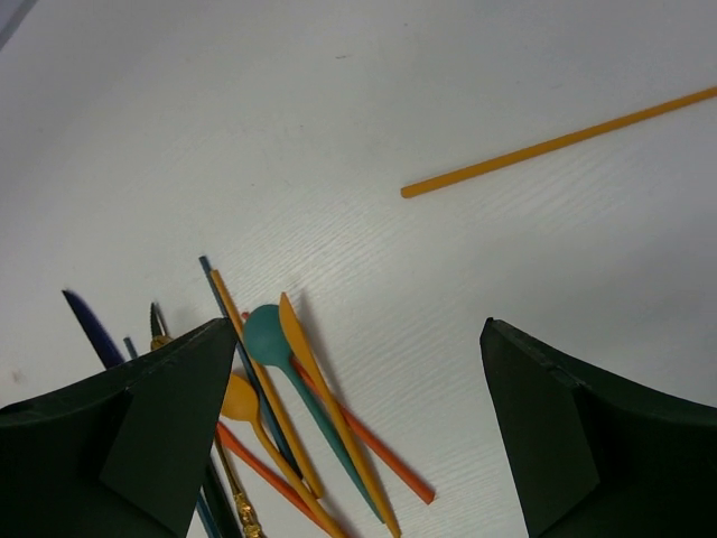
### What distance separates the yellow knife at (306, 351) from the camera in m? Answer in JSON.
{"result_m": 0.306}

### Based on this photo, what's the distance between the orange spoon at (239, 397) and the lone yellow-orange stick at (560, 141) in m? Answer in JSON.
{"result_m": 0.277}

### What's the depth to the spot at (631, 437) in m? Answer in JSON.
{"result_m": 0.066}

### Can you tell me which is farther away, the orange spoon at (239, 397) or the lone yellow-orange stick at (560, 141)? Answer in JSON.
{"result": "orange spoon"}

### distance from the spot at (164, 485) to the yellow knife at (306, 351) in m? Answer in JSON.
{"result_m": 0.209}

### How far is the spot at (164, 485) from where the picture was taken in m? Answer in JSON.
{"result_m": 0.098}

### Distance of the spot at (443, 251) from the lens in m? Answer in JSON.
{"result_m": 0.280}

### Find the real distance, not the image one, between the teal spoon at (269, 336) and the spot at (160, 146). In m, please. Answer in JSON.
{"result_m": 0.179}

